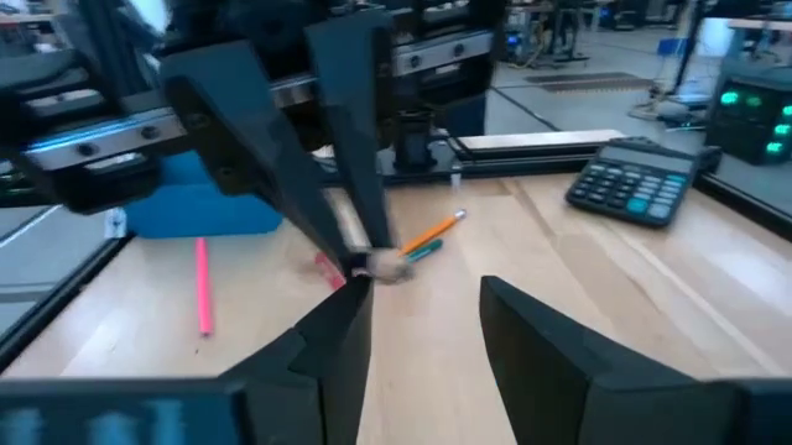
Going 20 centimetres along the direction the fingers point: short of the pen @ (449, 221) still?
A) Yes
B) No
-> A
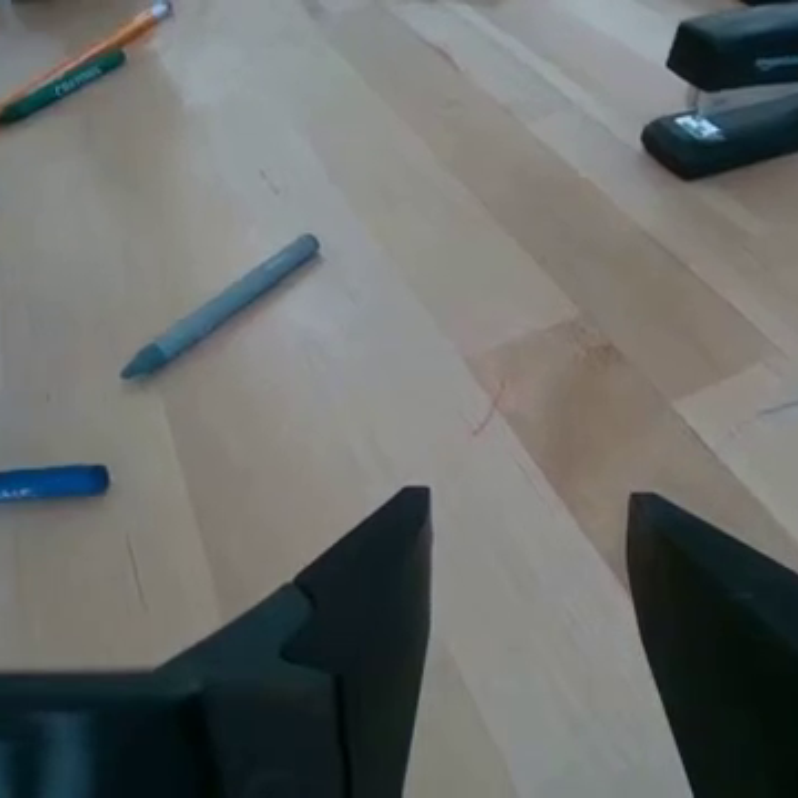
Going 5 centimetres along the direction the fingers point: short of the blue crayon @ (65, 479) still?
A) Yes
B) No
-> A
